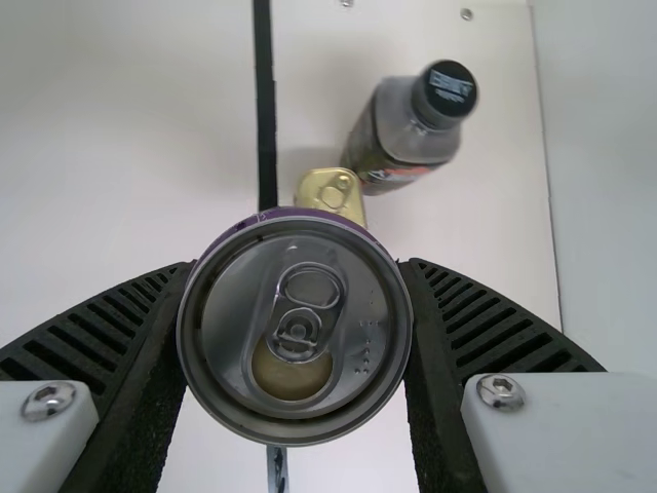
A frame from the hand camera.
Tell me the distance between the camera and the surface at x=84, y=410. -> 2.5 in, roughly.
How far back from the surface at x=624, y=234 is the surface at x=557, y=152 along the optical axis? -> Looks like 2.9 in.
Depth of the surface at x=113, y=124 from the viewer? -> 14.2 in.
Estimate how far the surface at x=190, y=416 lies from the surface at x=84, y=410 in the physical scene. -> Best guess: 12.6 in.
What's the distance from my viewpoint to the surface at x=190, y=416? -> It's about 13.7 in away.
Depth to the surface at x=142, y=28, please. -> 14.8 in, roughly.
